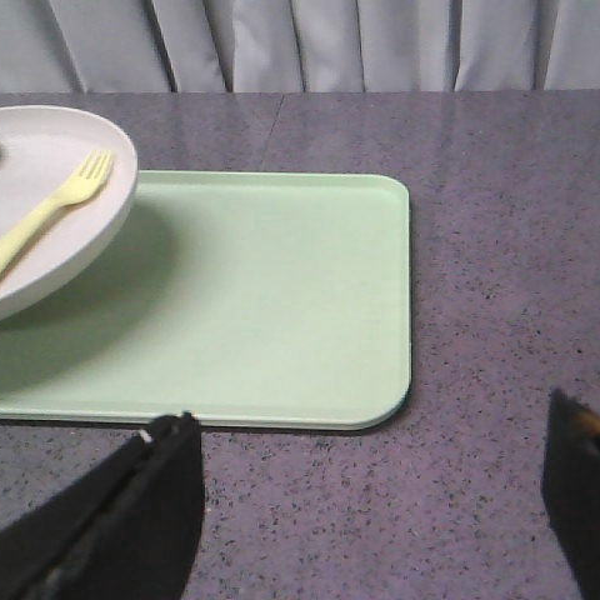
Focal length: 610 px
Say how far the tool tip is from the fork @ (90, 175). 0.389 m.
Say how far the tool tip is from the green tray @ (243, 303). 0.309 m.
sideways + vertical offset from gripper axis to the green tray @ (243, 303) 0.082 m left; 0.086 m down.
